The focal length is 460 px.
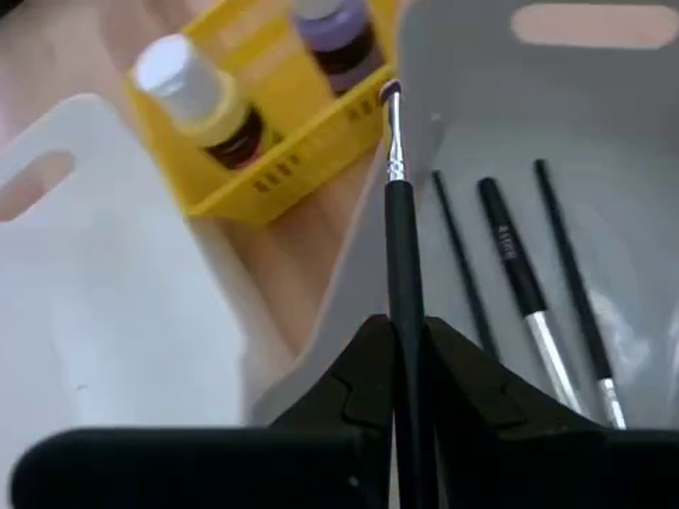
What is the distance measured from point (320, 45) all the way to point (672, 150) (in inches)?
6.41

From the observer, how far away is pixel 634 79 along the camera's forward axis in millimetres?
180

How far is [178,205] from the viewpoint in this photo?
215 millimetres

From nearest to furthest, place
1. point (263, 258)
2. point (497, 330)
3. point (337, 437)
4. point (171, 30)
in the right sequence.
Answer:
point (337, 437)
point (497, 330)
point (263, 258)
point (171, 30)

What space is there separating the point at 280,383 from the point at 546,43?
16.9 cm

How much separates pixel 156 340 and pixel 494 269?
0.188m

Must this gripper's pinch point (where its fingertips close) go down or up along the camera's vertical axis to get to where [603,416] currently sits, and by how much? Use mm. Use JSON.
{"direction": "down", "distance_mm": 45}

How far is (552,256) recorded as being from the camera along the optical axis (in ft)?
0.664

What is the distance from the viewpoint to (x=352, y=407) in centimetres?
6.3

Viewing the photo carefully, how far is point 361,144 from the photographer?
24.2 centimetres

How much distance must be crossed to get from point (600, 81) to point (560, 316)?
10.1 centimetres

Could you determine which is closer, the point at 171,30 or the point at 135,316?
the point at 135,316

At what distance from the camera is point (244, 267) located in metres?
0.260

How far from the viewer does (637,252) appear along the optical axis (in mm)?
191

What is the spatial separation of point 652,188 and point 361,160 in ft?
0.470

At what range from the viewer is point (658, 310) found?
18.1 cm

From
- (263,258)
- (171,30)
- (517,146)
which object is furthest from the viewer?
(171,30)

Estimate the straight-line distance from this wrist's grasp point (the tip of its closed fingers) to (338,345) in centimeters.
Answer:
8.0

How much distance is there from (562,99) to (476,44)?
0.048 m

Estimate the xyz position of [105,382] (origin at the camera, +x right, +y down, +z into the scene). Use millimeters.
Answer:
(-133, 73, 266)

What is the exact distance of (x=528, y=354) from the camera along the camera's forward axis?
0.192 metres

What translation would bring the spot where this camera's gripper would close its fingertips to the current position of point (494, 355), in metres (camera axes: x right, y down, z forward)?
(0.051, 0.025, 0.087)

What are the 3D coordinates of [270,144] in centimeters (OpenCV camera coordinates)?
(-3.4, -5.4, 23.1)

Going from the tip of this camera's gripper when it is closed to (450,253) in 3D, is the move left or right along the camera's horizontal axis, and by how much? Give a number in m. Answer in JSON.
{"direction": "right", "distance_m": 0.037}

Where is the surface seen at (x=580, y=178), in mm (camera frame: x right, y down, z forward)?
(113, -36, 209)

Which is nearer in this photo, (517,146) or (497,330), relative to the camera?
(497,330)
